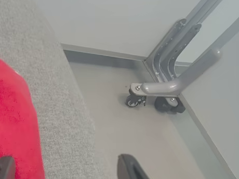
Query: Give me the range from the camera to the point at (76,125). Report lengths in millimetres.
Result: 178 millimetres
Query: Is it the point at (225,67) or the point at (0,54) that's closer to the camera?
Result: The point at (0,54)
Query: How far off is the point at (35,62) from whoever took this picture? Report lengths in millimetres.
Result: 198 millimetres
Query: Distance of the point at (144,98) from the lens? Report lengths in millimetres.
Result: 798 millimetres
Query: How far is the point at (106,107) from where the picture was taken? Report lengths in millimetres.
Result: 721 millimetres
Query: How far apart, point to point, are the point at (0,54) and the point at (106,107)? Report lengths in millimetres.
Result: 548 millimetres
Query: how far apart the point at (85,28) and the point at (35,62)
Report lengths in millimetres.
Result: 548 millimetres
